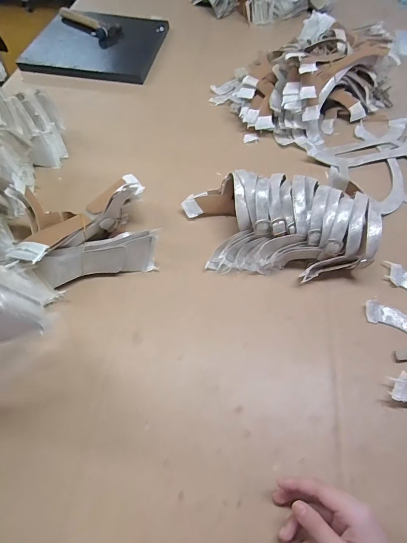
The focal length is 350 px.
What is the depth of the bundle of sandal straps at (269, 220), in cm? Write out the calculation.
Opposite edges: (181, 205), (382, 233)
Physical size across the line of sight ~ 31.8 cm
Apparent size = sqrt((382 - 181)**2 + (233 - 205)**2) = 203 px
Depth = focal length * physical size / apparent size = 350 * 31.8 / 203 = 54.8 cm
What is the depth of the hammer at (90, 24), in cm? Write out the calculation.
Opposite edges: (59, 10), (120, 31)
Physical size across the line of sight ~ 17.4 cm
Apparent size = sqrt((120 - 59)**2 + (31 - 10)**2) = 65 px
Depth = focal length * physical size / apparent size = 350 * 17.4 / 65 = 93.7 cm
